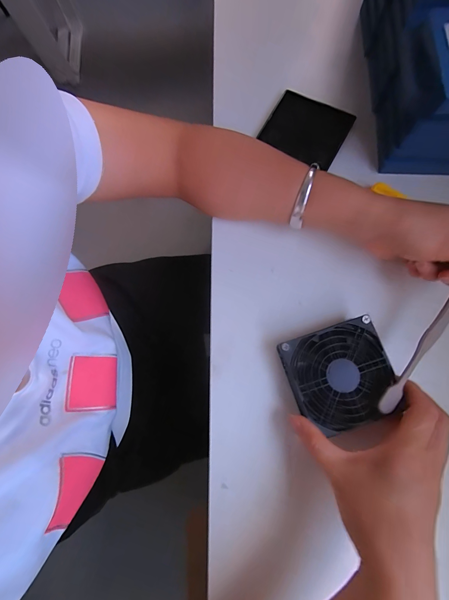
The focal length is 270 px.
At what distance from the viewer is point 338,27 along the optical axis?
1.988 feet

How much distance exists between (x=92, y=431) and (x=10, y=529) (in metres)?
0.088

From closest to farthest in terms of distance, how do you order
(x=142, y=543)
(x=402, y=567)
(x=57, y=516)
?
(x=402, y=567)
(x=57, y=516)
(x=142, y=543)

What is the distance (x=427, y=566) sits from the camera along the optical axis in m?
0.172

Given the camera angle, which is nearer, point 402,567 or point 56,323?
point 402,567

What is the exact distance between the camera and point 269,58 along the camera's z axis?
82.4 centimetres

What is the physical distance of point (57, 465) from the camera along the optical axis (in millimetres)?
220

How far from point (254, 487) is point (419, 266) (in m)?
0.262

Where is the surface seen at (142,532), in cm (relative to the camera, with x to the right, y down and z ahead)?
(-12.8, 36.1, 42.2)

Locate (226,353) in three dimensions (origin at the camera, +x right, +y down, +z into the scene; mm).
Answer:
(2, 58, 296)

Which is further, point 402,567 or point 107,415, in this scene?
point 107,415

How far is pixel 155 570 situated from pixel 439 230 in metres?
0.533

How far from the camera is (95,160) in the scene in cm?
23.4

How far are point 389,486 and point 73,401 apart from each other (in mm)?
272

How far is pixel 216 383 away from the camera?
0.947ft

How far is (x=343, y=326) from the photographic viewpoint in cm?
26.5

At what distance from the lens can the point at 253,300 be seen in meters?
0.307

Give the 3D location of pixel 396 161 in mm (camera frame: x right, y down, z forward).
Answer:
(196, -157, 310)

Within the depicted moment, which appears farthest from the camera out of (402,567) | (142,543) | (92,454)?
(142,543)

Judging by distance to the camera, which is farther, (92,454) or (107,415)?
(107,415)

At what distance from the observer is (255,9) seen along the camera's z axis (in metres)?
0.715

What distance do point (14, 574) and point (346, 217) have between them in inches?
14.14

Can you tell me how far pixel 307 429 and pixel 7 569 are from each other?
8.74 inches
